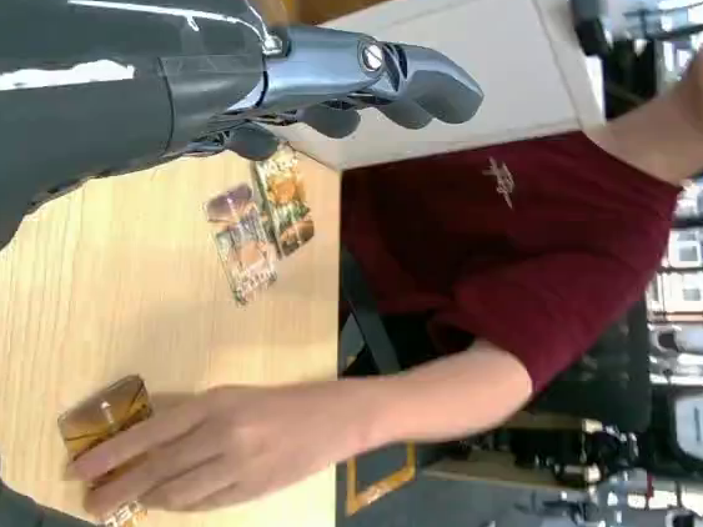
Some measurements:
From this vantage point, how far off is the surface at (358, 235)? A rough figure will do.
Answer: The surface at (358, 235) sits about 0.65 meters away.
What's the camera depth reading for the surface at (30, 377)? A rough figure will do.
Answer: Depth: 0.26 meters.
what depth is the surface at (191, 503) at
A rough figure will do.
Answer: The camera is 0.29 meters from the surface at (191, 503).
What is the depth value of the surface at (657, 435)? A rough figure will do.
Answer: Approximately 1.59 meters.
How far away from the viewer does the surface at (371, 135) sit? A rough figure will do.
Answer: 0.43 meters or so.
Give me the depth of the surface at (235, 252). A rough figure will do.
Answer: The surface at (235, 252) sits about 0.39 meters away.
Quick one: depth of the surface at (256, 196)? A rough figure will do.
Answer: It's about 0.41 meters away.
